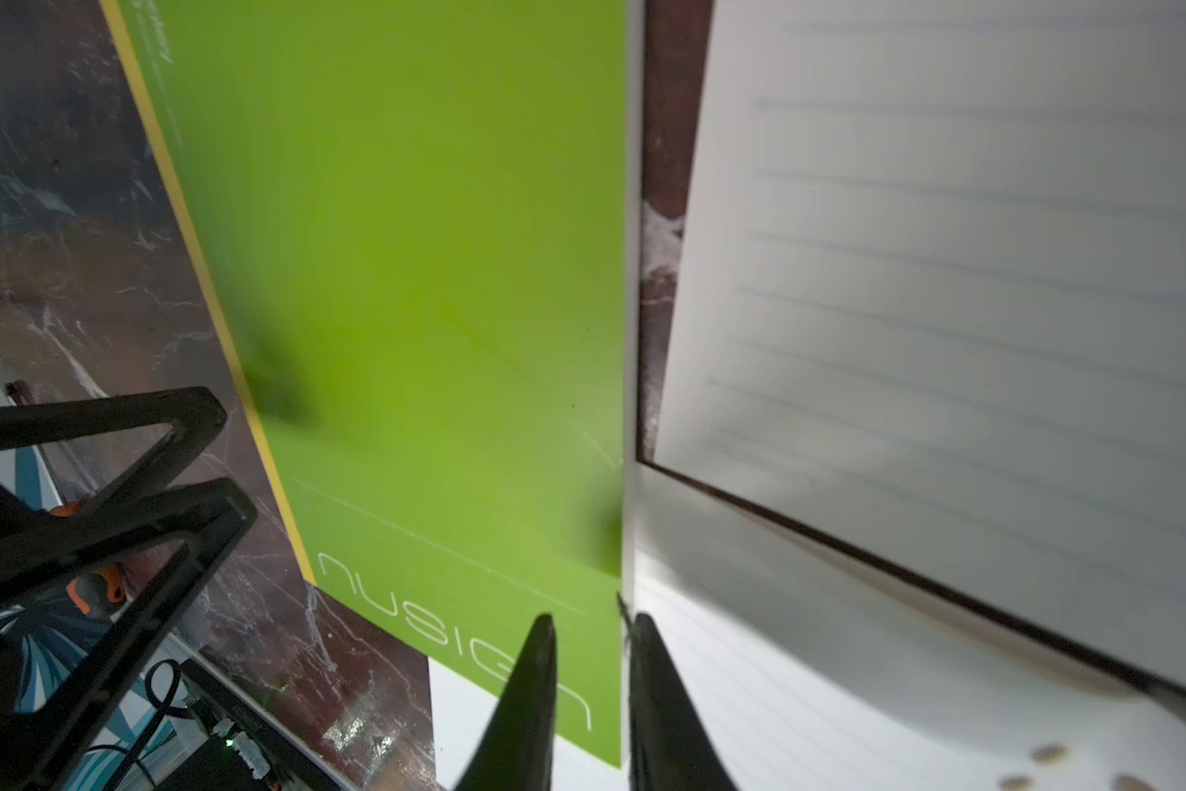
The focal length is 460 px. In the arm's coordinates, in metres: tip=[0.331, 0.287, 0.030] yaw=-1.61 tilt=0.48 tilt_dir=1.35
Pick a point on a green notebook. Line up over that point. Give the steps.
Green notebook: pixel (408, 255)
Going straight down, the gripper lands at: (625, 579)
Error right in the image ≈ -0.056 m
Error up in the image ≈ 0.067 m
Image right, in the arm's axes = (cos(yaw), sin(yaw)) = (cos(-1.61), sin(-1.61)) = (-0.039, -0.999)
Image up, in the arm's axes = (-sin(yaw), cos(yaw)) = (0.999, -0.039)
Move = error right × image right + error up × image up = -0.056 × (-0.039, -0.999) + 0.067 × (0.999, -0.039) = (0.069, 0.053) m
Target = tip + move = (0.331, 0.287) + (0.069, 0.053) = (0.400, 0.340) m
Length of the move = √(0.069² + 0.053²) = 0.087 m
Lined up before moving (within 0.02 m)? 0.087 ≥ 0.02, so no
